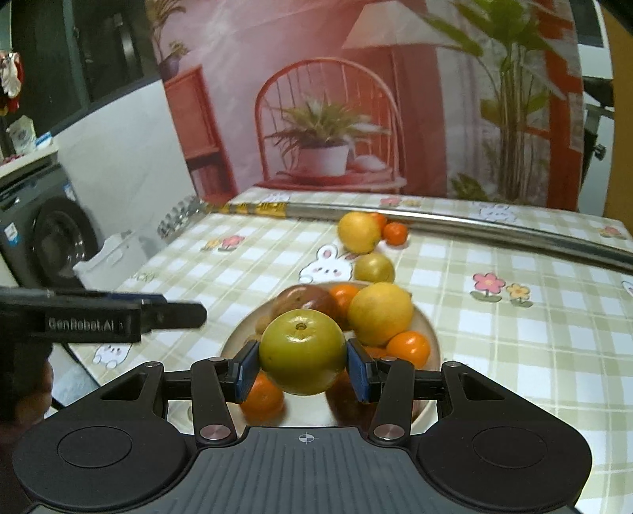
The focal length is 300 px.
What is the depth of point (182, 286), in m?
0.429
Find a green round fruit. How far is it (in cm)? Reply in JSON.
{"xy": [303, 348], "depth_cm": 12.9}
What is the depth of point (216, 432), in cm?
5.6
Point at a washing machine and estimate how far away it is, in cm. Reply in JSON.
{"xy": [52, 241], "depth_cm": 107.6}
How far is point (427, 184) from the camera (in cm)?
70.3
